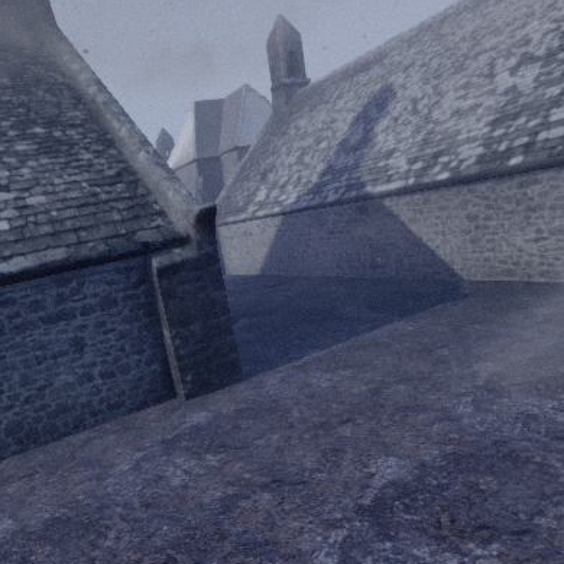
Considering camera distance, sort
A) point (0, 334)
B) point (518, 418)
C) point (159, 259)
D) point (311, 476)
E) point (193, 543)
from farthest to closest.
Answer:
point (159, 259) > point (0, 334) > point (518, 418) > point (311, 476) > point (193, 543)

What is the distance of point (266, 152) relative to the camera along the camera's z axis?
2686cm

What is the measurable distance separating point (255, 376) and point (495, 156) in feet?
29.4

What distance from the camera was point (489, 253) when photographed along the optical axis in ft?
45.5

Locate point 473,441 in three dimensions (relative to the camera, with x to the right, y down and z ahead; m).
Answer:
(2.22, 1.90, 5.55)

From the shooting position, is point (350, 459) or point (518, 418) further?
point (518, 418)

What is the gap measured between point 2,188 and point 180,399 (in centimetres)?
486

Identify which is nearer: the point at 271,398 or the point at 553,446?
the point at 553,446

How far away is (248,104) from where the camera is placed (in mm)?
36742

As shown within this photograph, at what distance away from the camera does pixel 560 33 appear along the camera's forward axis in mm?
14934

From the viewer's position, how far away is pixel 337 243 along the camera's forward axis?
18806 millimetres

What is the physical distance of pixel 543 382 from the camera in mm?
6920

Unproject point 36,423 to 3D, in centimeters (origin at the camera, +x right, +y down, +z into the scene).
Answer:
(-406, 232, 695)

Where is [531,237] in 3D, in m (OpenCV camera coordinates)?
(6.14, -0.96, 12.91)

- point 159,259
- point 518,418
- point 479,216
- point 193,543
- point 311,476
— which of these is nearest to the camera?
point 193,543

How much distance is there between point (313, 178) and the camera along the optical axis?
2069cm

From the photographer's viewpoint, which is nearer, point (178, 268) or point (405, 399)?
point (405, 399)

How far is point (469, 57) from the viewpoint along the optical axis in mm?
17621

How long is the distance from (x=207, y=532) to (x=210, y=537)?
0.08 meters

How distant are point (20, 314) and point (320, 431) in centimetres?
494

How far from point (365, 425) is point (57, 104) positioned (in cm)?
904

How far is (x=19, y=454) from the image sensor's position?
22.2 feet

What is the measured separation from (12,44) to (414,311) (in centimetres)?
1159
